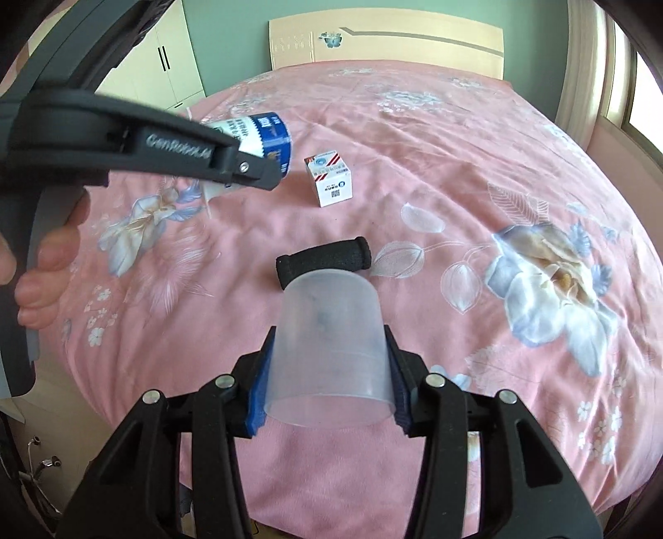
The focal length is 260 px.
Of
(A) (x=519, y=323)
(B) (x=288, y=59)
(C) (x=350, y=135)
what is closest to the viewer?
(A) (x=519, y=323)

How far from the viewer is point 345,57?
139.0cm

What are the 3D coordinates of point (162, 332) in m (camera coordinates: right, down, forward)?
(-0.164, 0.060, 0.207)

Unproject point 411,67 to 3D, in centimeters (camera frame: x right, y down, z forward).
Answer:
(52.1, -127.7, 114.4)

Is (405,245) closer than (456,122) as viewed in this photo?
Yes

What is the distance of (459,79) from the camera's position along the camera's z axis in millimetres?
973

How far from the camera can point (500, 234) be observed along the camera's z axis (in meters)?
0.253

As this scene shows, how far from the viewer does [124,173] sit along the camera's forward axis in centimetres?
53.8

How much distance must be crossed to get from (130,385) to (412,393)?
0.258 meters

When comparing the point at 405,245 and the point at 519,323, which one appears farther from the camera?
the point at 405,245

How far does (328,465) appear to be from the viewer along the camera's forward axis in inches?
5.33

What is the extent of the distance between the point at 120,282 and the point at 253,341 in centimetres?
24.4

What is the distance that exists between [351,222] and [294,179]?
0.124 m

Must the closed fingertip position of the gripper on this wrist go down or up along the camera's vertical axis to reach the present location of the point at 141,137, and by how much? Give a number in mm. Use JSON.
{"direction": "up", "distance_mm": 69}

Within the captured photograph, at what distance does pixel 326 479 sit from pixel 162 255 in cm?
30.2

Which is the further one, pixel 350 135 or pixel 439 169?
pixel 350 135

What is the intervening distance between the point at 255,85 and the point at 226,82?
1193 mm

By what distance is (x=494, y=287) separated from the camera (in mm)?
202

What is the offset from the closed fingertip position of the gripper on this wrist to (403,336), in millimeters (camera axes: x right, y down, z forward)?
(58, 13, 59)

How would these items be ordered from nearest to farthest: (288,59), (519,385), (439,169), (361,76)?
(519,385), (439,169), (361,76), (288,59)

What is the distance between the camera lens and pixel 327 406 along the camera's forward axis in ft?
0.315

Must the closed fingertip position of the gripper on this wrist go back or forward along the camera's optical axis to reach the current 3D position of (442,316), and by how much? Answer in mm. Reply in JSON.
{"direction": "forward", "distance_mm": 64}

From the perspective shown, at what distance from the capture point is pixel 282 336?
97 millimetres

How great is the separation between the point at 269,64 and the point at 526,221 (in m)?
2.330

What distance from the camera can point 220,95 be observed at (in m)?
1.030

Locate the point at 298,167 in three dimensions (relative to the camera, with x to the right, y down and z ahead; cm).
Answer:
(-4.7, -16.1, 37.1)

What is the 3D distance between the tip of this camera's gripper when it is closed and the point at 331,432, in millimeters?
75
